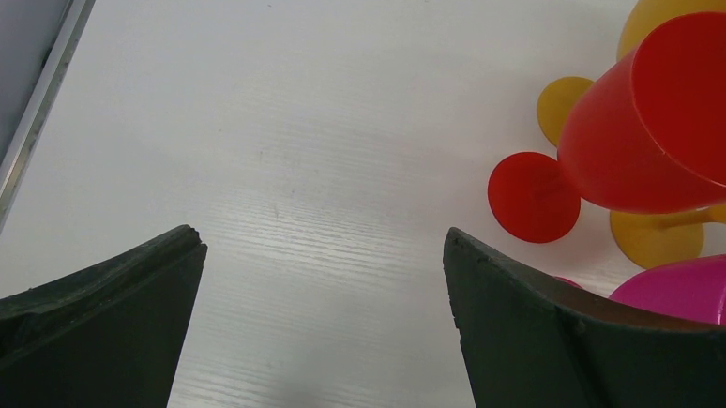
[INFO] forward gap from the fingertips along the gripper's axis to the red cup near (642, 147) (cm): 3.7
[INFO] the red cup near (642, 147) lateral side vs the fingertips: right
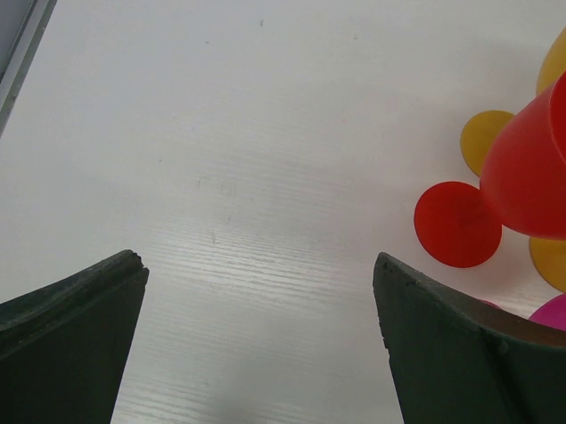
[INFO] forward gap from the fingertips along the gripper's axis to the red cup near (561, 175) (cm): 3.6
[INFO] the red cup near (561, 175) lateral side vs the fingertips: right
